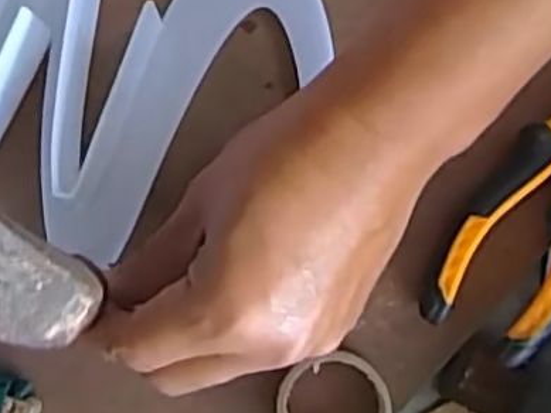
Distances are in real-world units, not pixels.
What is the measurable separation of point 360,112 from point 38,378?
17.9 cm

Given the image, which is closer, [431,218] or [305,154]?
[305,154]

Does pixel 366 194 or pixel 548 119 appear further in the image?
pixel 548 119

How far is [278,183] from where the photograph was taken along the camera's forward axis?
0.292 m

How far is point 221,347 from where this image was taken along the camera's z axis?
299mm

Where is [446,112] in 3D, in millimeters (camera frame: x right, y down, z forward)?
(57, -32, 288)

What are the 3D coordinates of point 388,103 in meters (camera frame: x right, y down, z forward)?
(0.037, -0.034, 0.282)

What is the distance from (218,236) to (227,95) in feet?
0.314

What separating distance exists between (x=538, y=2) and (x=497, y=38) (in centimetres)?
1.7

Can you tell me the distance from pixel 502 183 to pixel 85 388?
0.190m

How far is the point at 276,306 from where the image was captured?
0.297 metres

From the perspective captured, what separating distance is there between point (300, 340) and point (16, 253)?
0.364 ft

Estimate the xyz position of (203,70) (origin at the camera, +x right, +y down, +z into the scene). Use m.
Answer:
(-0.032, -0.060, 0.375)

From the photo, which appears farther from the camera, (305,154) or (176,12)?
(176,12)

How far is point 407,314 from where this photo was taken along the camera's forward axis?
1.193 feet

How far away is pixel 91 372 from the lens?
0.367 metres

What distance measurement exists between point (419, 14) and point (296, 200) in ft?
0.241

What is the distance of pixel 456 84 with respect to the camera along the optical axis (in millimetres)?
278

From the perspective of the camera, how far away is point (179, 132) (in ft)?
1.228

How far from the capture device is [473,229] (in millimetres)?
351

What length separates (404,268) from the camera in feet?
1.190
